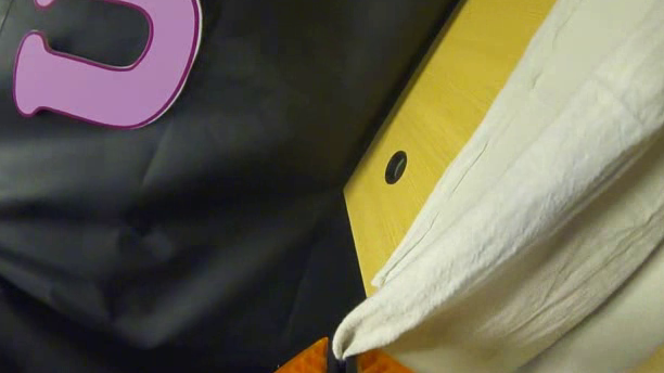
Prompt: What's the depth of pixel column 169, row 167 in this frame?
Response: Roughly 48.4 cm.

Prompt: If I'm looking through this camera, how far away is pixel column 354, row 29?
Response: Approximately 44.6 cm.

Prompt: Work out how far pixel column 545, row 43 is from the camera's viewpoint.
Response: 28.0 cm or so.

Prompt: How far is pixel column 425, row 105 away from pixel column 169, row 167?
Response: The distance is about 39.6 cm.

